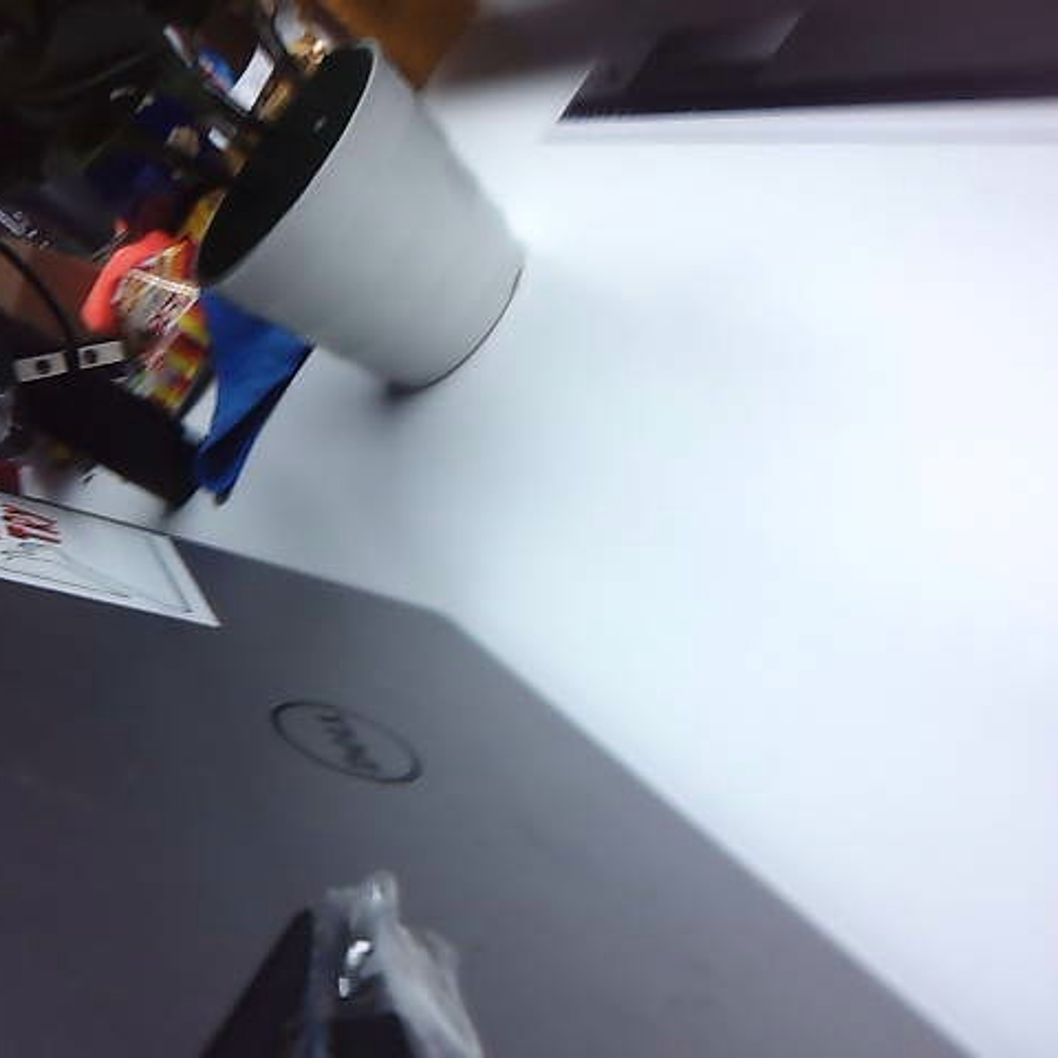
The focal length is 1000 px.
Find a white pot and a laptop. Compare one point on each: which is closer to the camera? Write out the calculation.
White pot: at (382, 258), depth: about 50.8 cm
Laptop: at (109, 748), depth: about 19.2 cm
Depths: 19.2 < 50.8
Answer: laptop
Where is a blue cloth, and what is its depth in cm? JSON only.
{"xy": [261, 353], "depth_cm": 81.2}
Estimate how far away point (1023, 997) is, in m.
0.222
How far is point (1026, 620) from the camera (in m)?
0.265
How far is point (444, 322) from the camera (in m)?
0.544
